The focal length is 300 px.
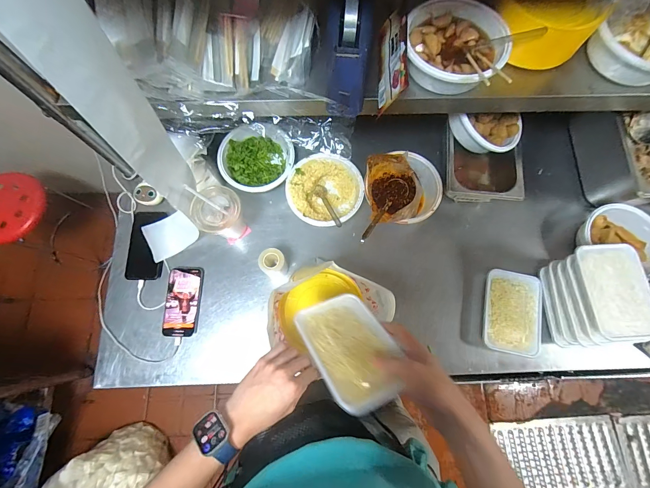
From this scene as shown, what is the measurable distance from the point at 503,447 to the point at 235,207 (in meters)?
1.523

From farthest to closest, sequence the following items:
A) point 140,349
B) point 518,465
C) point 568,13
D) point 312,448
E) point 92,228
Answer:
point 92,228 → point 518,465 → point 140,349 → point 568,13 → point 312,448

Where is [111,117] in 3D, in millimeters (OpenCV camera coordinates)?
(-280, -166, 389)

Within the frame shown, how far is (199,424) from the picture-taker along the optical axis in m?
0.370

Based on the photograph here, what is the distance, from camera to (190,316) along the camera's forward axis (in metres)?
0.630

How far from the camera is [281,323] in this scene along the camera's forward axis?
22.78 inches

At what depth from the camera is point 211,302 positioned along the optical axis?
645mm

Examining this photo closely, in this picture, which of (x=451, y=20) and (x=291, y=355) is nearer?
(x=291, y=355)

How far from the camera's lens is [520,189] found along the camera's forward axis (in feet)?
2.027

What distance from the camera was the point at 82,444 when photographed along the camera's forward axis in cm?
124.8

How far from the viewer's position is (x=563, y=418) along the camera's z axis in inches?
52.12

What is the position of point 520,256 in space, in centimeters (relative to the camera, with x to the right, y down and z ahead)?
(46.2, 2.9, 69.9)

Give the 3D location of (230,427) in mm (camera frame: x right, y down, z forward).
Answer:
(-120, 233, 377)

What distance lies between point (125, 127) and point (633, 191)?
908mm

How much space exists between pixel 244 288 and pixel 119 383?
30.7cm

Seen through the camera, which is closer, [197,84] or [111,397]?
[197,84]

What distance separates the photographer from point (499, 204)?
2.352ft

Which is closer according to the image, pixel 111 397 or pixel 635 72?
pixel 635 72

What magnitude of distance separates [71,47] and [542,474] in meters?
1.936

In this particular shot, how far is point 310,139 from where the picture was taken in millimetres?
511

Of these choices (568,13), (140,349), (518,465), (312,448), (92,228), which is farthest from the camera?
(92,228)

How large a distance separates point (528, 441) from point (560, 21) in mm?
1560

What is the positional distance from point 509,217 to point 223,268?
0.681 metres
